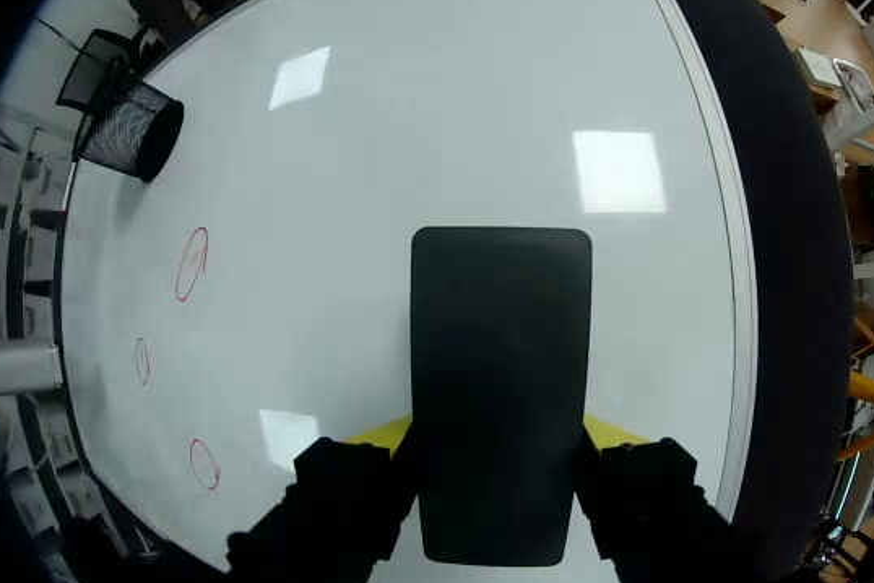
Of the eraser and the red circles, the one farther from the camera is the red circles.
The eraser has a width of 5 centimeters.
